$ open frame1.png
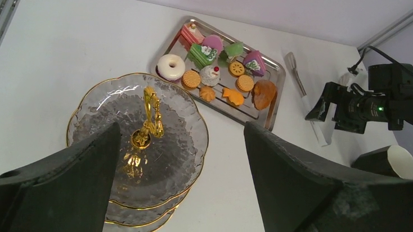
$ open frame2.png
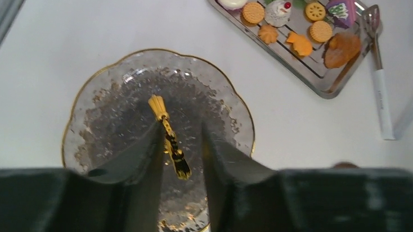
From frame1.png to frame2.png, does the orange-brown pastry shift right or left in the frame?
Right.
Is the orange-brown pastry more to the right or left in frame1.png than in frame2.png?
Left.
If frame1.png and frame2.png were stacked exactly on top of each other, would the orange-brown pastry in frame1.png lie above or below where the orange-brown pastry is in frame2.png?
Below.
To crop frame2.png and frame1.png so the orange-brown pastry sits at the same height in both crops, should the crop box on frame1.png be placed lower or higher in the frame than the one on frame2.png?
Lower.
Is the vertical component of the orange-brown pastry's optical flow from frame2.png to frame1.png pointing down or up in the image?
Down.
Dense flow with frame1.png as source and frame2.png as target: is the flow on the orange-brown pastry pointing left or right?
Right.
